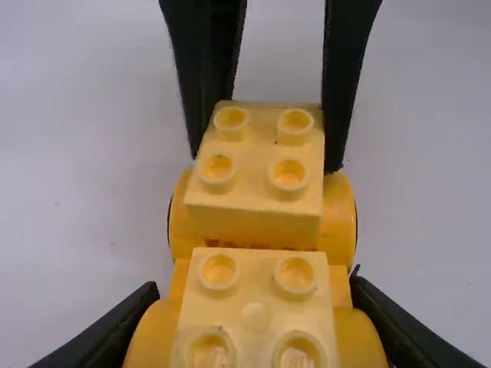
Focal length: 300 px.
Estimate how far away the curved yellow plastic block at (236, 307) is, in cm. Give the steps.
True size ~ 3.2 cm
Edge pixels: (181, 307), (332, 307)
Apparent size = 332 - 181 = 151 px
Depth = focal length * true size / apparent size = 300 * 3.2 / 151 = 6.4 cm
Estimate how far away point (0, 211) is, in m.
0.128
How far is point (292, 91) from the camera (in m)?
0.183
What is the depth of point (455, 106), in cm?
17.1
